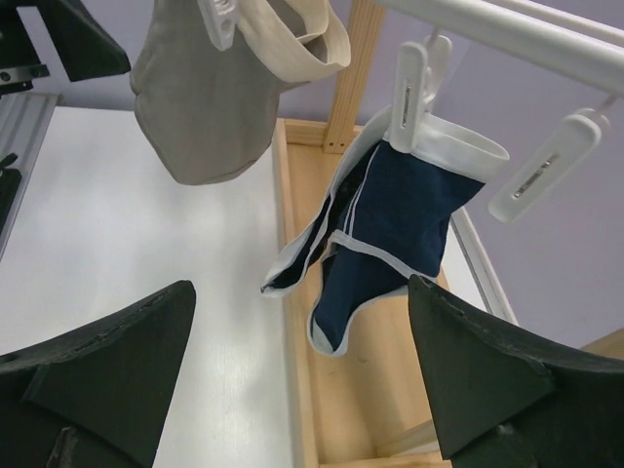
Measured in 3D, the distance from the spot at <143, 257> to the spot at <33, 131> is 0.313 metres.
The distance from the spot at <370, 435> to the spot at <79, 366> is 0.463 metres.
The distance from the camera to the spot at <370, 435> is 0.468 metres.
